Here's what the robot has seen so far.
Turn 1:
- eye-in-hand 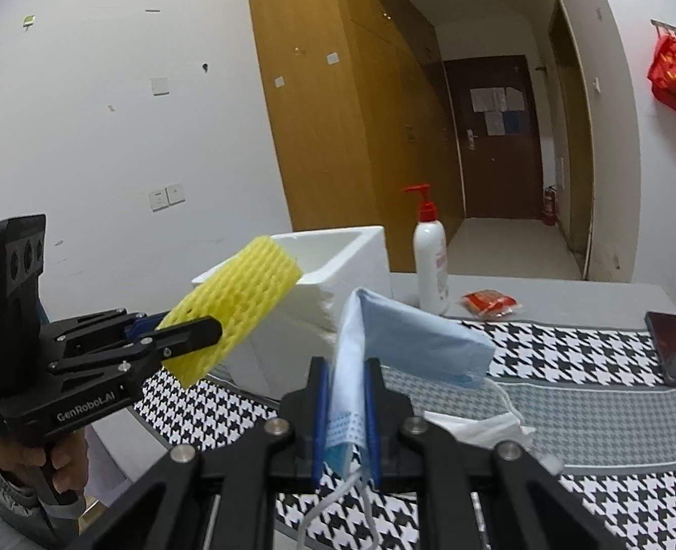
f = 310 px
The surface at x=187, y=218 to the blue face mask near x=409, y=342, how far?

136.6 cm

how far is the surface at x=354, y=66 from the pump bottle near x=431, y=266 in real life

134.5 cm

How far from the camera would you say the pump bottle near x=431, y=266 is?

42.4 cm

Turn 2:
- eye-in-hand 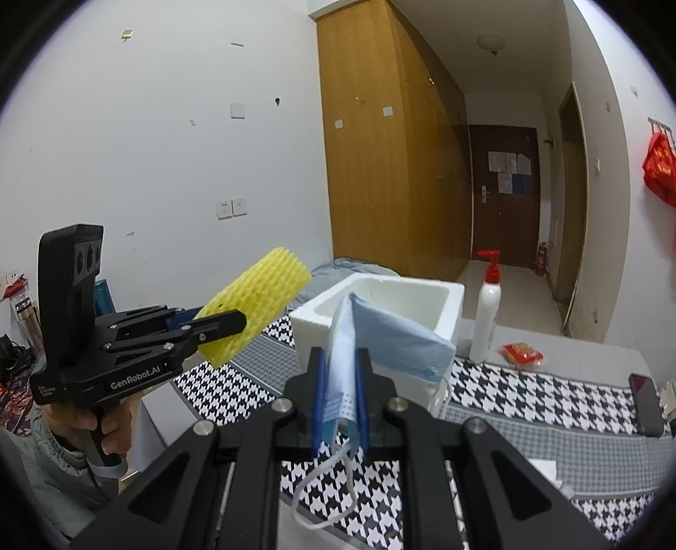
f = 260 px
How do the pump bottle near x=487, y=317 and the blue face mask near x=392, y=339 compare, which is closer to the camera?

the blue face mask

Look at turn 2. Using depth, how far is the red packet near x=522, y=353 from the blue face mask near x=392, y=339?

38.8 cm

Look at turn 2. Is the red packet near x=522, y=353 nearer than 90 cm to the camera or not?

yes

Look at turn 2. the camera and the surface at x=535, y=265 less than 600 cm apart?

yes

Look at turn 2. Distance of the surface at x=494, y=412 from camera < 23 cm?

no

